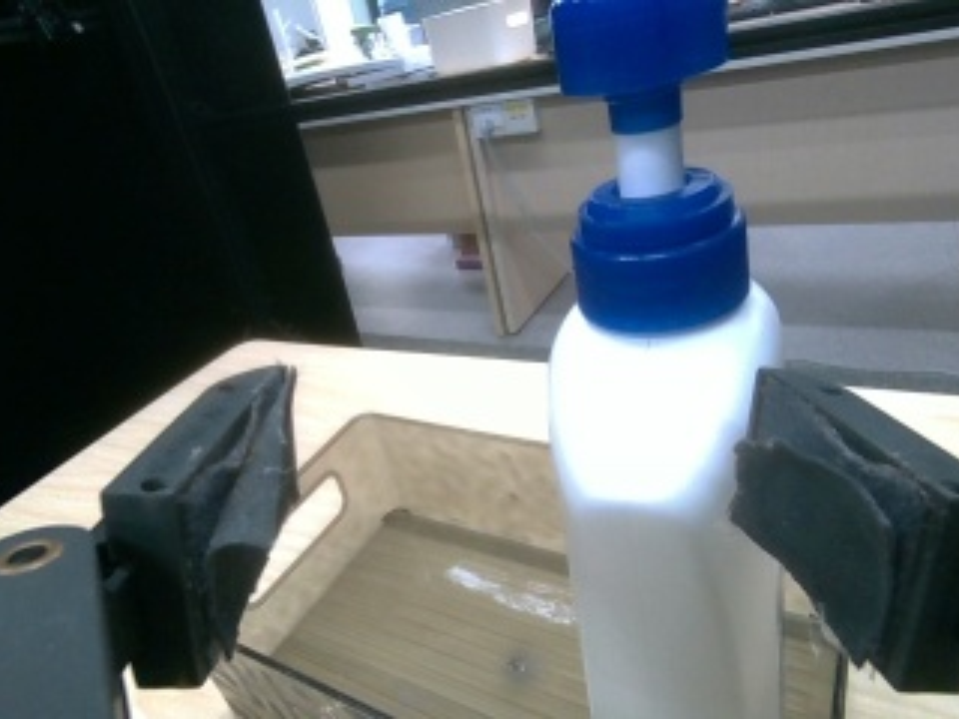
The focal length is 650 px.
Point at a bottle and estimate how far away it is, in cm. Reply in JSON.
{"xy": [666, 337], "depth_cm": 13.2}
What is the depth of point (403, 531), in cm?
40.2
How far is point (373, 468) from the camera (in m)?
0.40
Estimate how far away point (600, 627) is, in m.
0.14
